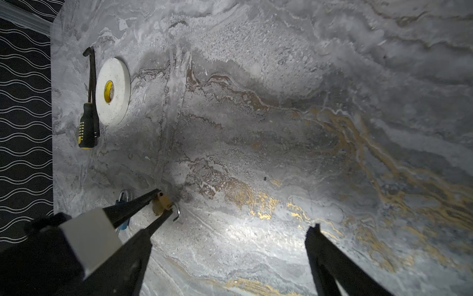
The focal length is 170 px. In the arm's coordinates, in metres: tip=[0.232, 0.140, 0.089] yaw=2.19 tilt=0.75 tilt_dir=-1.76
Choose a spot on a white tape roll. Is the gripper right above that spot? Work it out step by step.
White tape roll: pixel (112, 90)
Spot straight below the gripper: (271, 202)
Error right in the picture ≈ -0.316 m
Error up in the picture ≈ 0.161 m
Picture right, in the arm's axes = (cos(yaw), sin(yaw)) = (cos(2.19), sin(2.19)) = (-0.580, 0.814)
Picture up, in the arm's axes = (-sin(yaw), cos(yaw)) = (-0.814, -0.580)
Move = error right × picture right + error up × picture up = -0.316 × (-0.580, 0.814) + 0.161 × (-0.814, -0.580) = (0.052, -0.351) m
New position = tip + move = (0.232, 0.140) + (0.052, -0.351) = (0.284, -0.211) m
Length of the move = √(0.052² + (-0.351)²) = 0.355 m
Lined up (within 0.02 m)? 0.355 ≥ 0.02, so no
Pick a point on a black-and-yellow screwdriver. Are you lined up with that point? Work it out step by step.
Black-and-yellow screwdriver: pixel (89, 128)
Spot straight below the gripper: (271, 202)
Error right in the picture ≈ -0.383 m
Error up in the picture ≈ 0.094 m
Picture right, in the arm's axes = (cos(yaw), sin(yaw)) = (cos(2.19), sin(2.19)) = (-0.580, 0.814)
Picture up, in the arm's axes = (-sin(yaw), cos(yaw)) = (-0.814, -0.580)
Move = error right × picture right + error up × picture up = -0.383 × (-0.580, 0.814) + 0.094 × (-0.814, -0.580) = (0.146, -0.366) m
New position = tip + move = (0.232, 0.140) + (0.146, -0.366) = (0.378, -0.226) m
Length of the move = √(0.146² + (-0.366)²) = 0.394 m
Lined up (within 0.02 m)? 0.394 ≥ 0.02, so no
